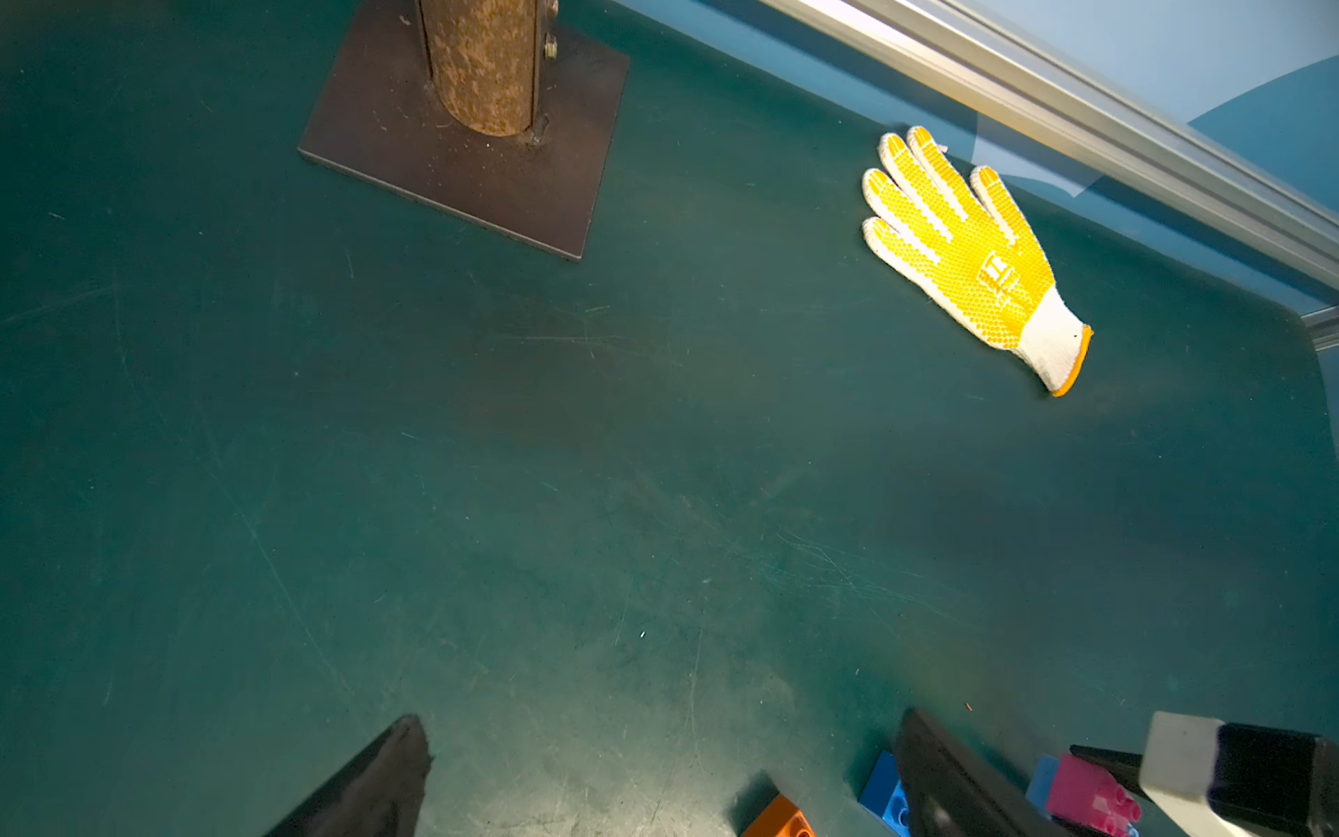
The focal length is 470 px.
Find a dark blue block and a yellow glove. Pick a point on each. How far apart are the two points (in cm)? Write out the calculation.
Dark blue block: pixel (886, 794), depth ≈ 25.4 cm
Yellow glove: pixel (955, 239), depth ≈ 35.7 cm
Gap in the image plane ≈ 33.9 cm
Depth gap = 35.7 - 25.4 = 10.3 cm
Total distance = √(gap in the image plane² + depth gap²) = √(33.9² + 10.3²) = 35.4 cm
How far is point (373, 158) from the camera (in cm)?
24.8
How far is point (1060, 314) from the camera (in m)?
0.37
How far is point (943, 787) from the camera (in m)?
0.07
